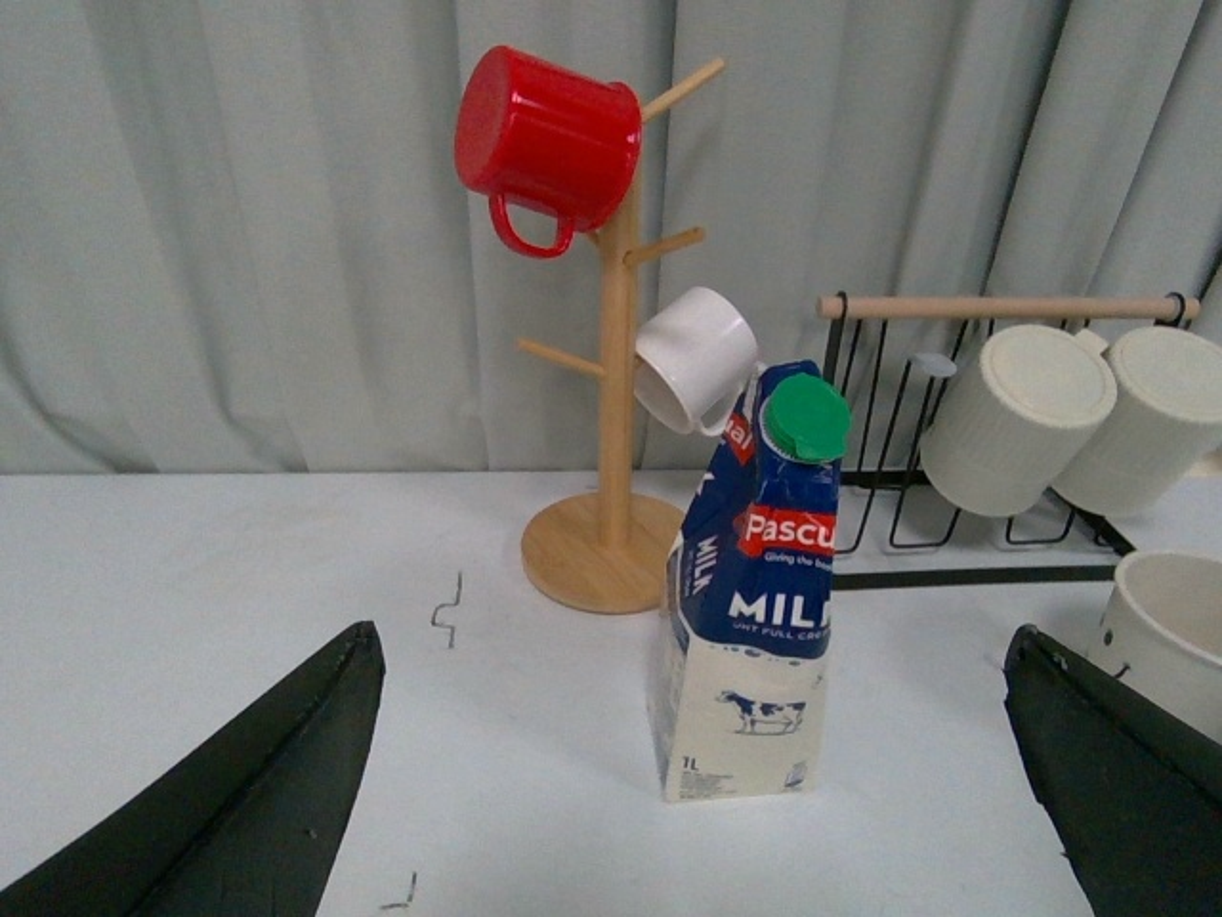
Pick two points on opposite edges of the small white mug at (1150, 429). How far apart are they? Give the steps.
Physical span ≈ 11.6 cm
Opposite edges: (1116, 514), (1189, 333)
Span in pixels = √((1189 - 1116)² + (514 - 333)²) = 195 px
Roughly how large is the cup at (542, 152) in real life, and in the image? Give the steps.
Physical span ≈ 8.3 cm
Opposite edges: (512, 248), (568, 72)
Span in pixels = √((568 - 512)² + (248 - 72)²) = 185 px
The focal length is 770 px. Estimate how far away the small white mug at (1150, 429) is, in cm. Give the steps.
Distance = focal length × physical span / span in pixels = 770 × 11.6 / 195 = 45.8 cm
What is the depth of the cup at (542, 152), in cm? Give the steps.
Distance = focal length × physical span / span in pixels = 770 × 8.3 / 185 = 34.5 cm
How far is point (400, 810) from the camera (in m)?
0.37
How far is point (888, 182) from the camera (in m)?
0.50
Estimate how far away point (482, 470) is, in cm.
62.8
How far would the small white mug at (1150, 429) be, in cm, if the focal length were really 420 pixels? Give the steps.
Distance = focal length × physical span / span in pixels = 420 × 11.6 / 195 = 25.0 cm
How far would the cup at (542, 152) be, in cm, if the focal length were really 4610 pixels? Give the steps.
Distance = focal length × physical span / span in pixels = 4610 × 8.3 / 185 = 206.8 cm
